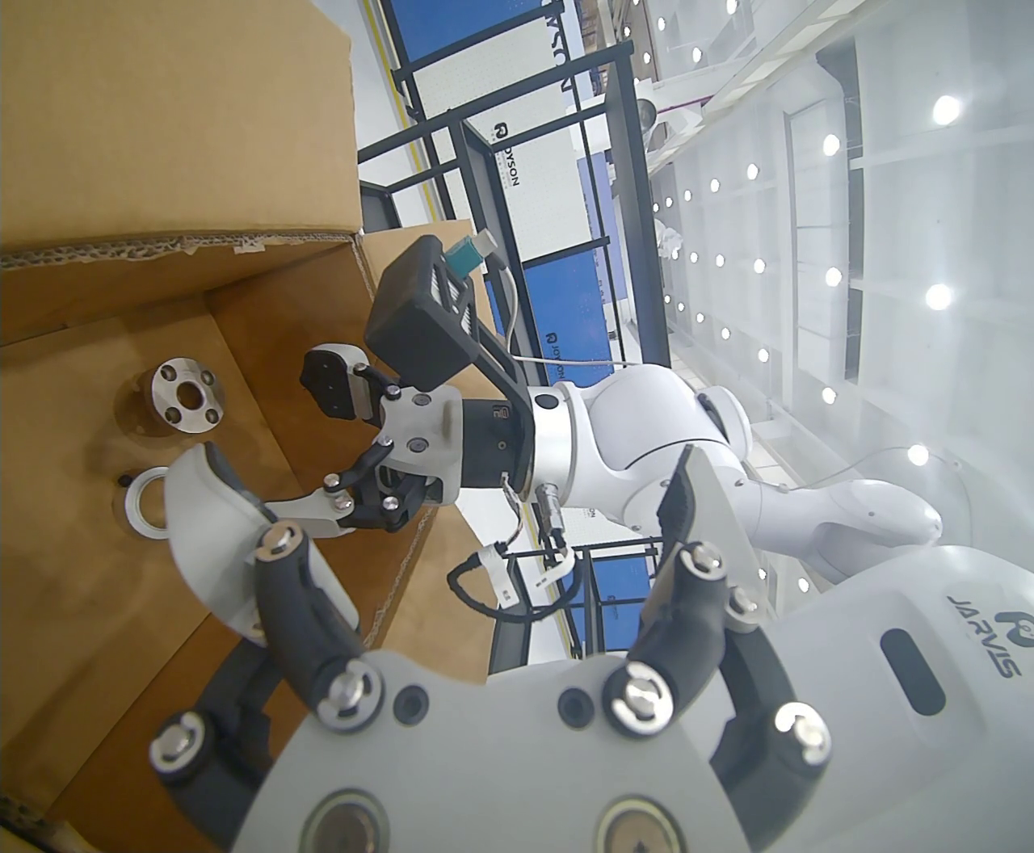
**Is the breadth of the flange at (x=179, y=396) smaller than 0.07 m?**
Yep

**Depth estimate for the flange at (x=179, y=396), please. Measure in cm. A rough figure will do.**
I'd say 27 cm.

